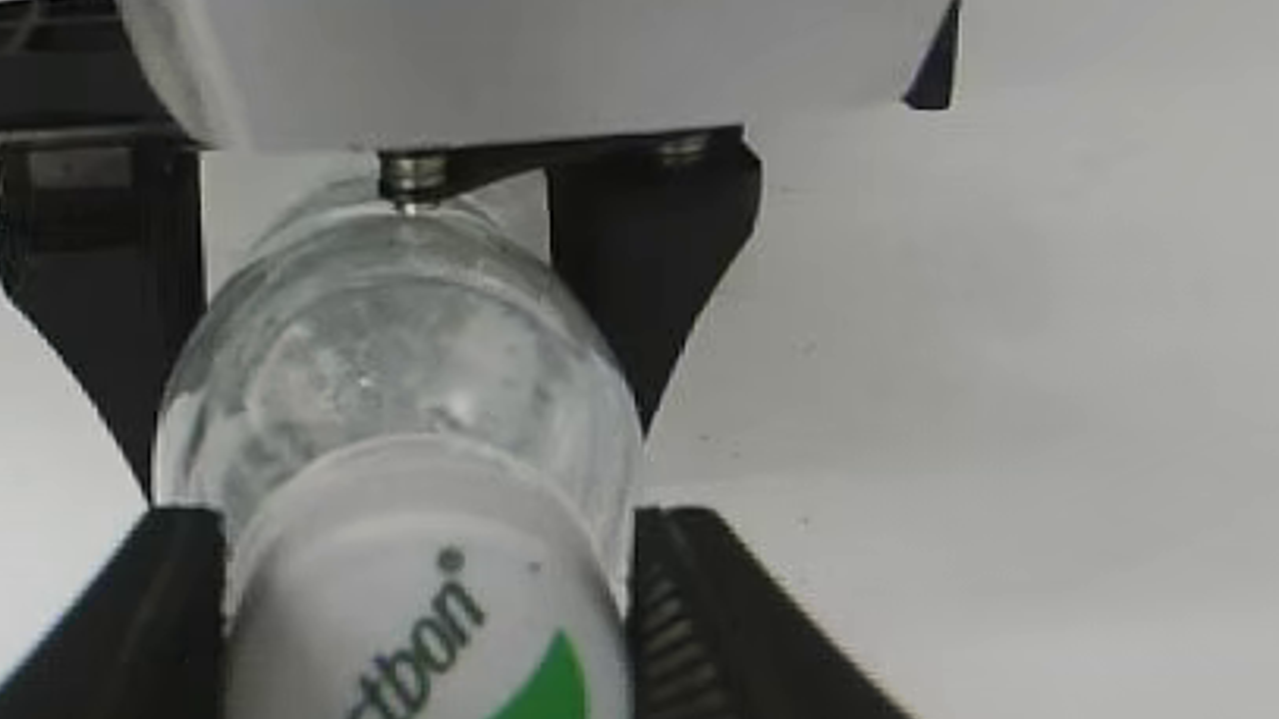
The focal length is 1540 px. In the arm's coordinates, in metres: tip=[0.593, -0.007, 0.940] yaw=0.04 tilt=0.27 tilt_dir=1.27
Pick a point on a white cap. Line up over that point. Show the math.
White cap: at (428, 704)
Where the gripper would land: (434, 627)
Offset right in the picture ≈ -0.001 m
Offset up in the picture ≈ -0.004 m
Picture right, in the arm's axes = (cos(yaw), sin(yaw)) = (cos(0.04), sin(0.04)) = (0.999, 0.040)
Picture up, in the arm's axes = (-sin(yaw), cos(yaw)) = (-0.040, 0.999)
Move = offset right * picture right + offset up * picture up = -0.001 * (0.999, 0.040) + (-0.004) * (-0.040, 0.999) = (-0.001, -0.004) m
Goal = tip + move = (0.593, -0.007) + (-0.001, -0.004) = (0.592, -0.011) m
Distance to move = sqrt((-0.001)^2 + (-0.004)^2) = 0.004 m
Already lined up (within 0.02 m)? 0.004 < 0.02, so yes
